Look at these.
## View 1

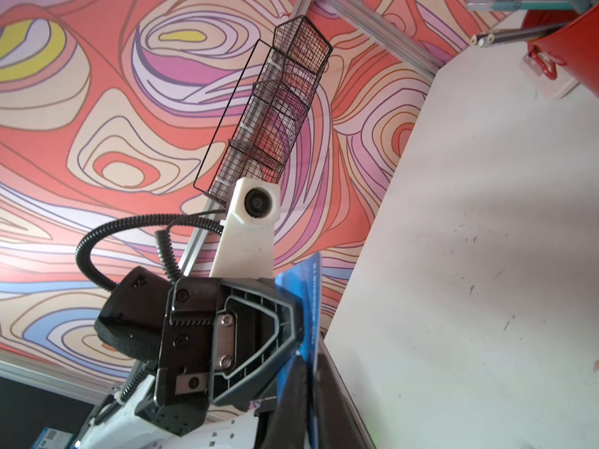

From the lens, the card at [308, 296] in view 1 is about 10 cm away.
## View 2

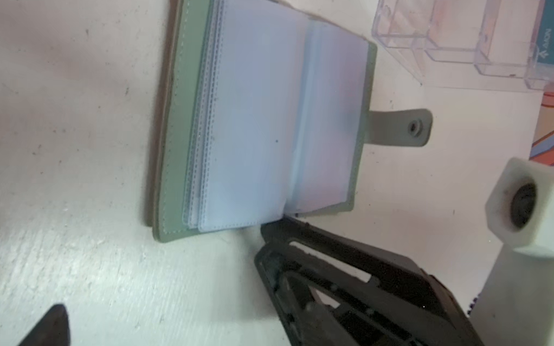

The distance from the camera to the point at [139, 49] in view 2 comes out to 13 cm.
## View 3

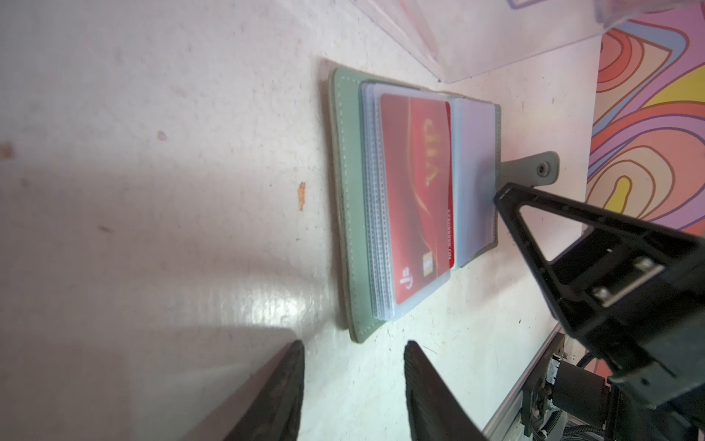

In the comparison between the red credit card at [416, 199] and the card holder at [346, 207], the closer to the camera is the card holder.
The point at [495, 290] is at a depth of 23 cm.
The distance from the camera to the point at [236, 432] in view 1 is 34 cm.
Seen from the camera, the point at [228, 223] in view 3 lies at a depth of 8 cm.
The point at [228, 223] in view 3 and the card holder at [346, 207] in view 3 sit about 4 cm from each other.
